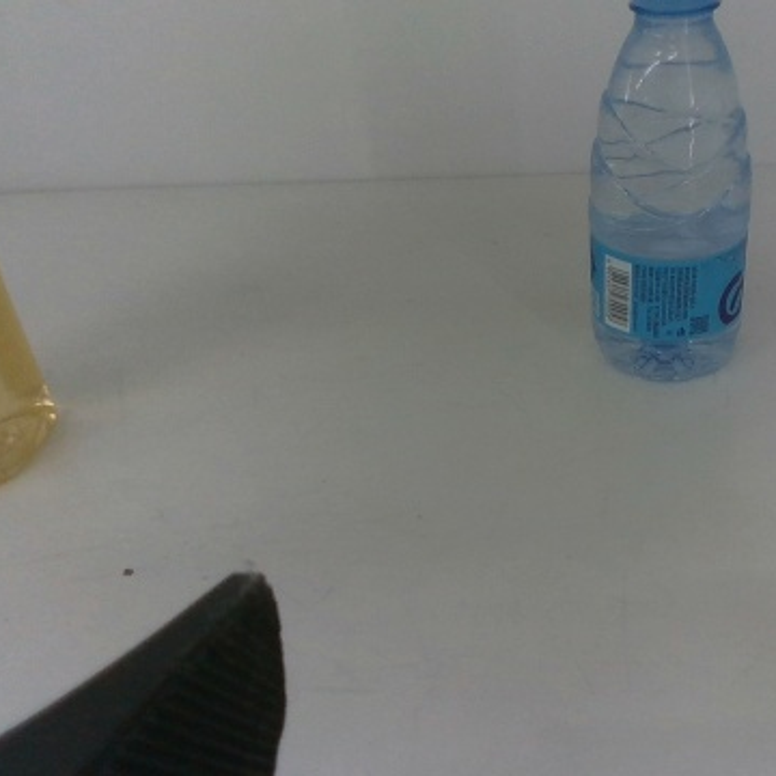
(1) Estimate the sideways and vertical offset of the bottle at 671,160 from the gripper's line of sight. Give it in cm. Tell me briefly.
Solution: 4.6 cm to the right and 2.4 cm up, then it's aligned.
(2) Teleop check — nudging the hand 20 cm forward, would it still be short of the bottle at 671,160?
Solution: yes
